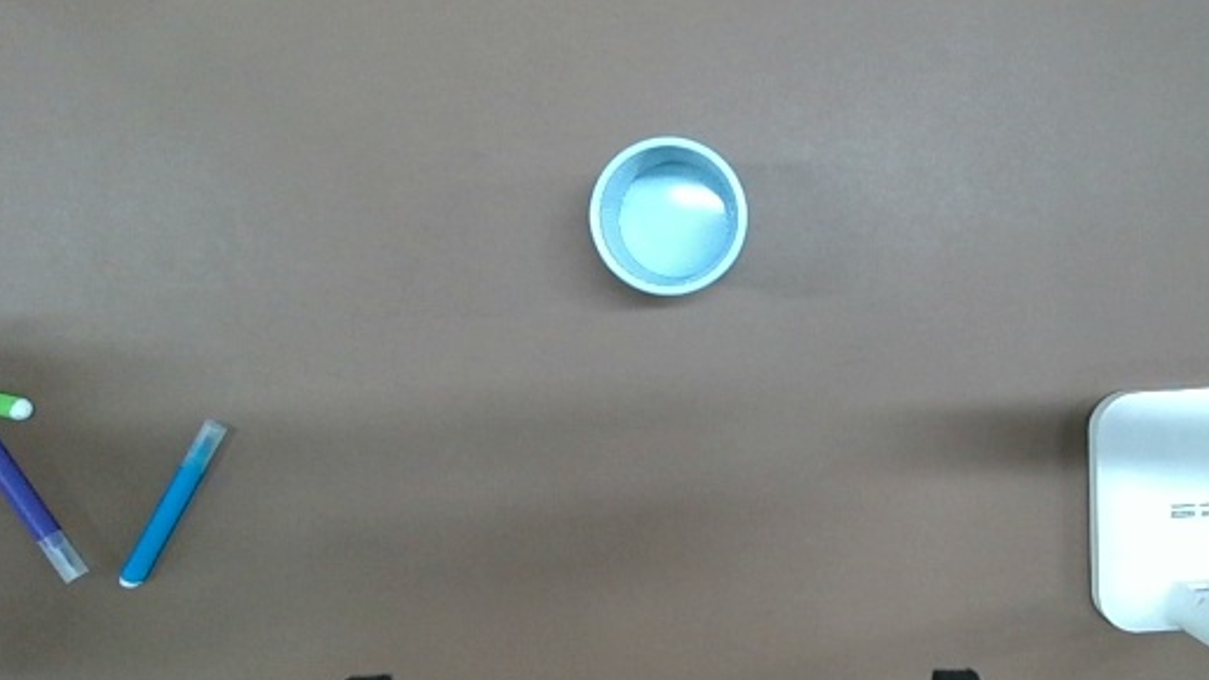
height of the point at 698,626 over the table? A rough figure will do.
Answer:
about 0 cm
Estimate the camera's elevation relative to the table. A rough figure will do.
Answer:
about 63 cm
